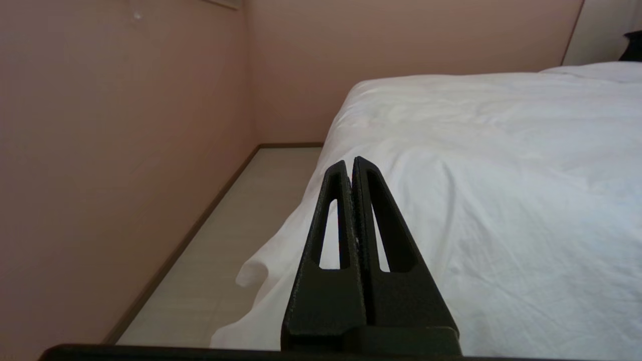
### what depth is the spot at (229, 235) at
No need to be exact.
~1.5 m

### Work out how far the spot at (39, 50) is from the camera's viewpoint. No need to be exact.
~0.8 m

### What's the camera depth reading for the spot at (301, 35)? No need to be exact.
~2.4 m

### Estimate the distance that separates the spot at (39, 50) and the spot at (70, 132). No need to be exact.
~0.2 m

### In this picture, how far from the camera is the spot at (614, 81)? No need to be exact.
~1.3 m

### Report the point-to-point distance between the spot at (614, 81) and the spot at (307, 83). No need to be exact.
~1.8 m

### What's the depth to the spot at (70, 132)? No need to be exact.
~0.9 m

